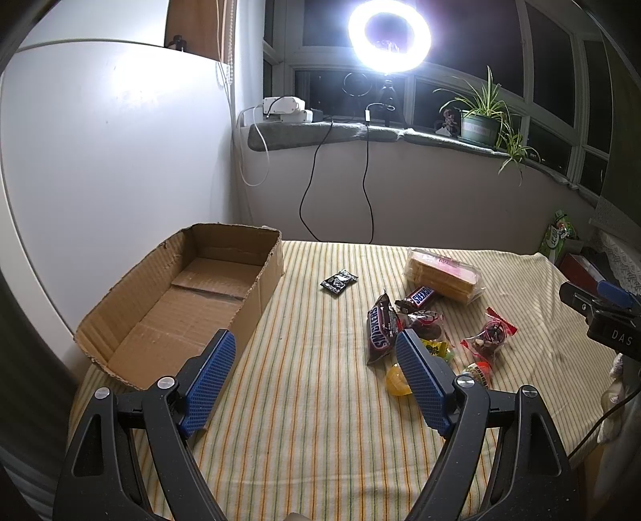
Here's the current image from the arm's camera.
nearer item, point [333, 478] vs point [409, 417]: Point [333, 478]
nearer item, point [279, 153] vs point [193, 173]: Point [193, 173]
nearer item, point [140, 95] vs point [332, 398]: Point [332, 398]
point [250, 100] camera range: 66.2 centimeters
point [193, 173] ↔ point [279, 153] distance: 26.3 centimeters
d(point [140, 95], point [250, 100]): 51.6 centimeters
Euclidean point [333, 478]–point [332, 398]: 7.7 centimeters
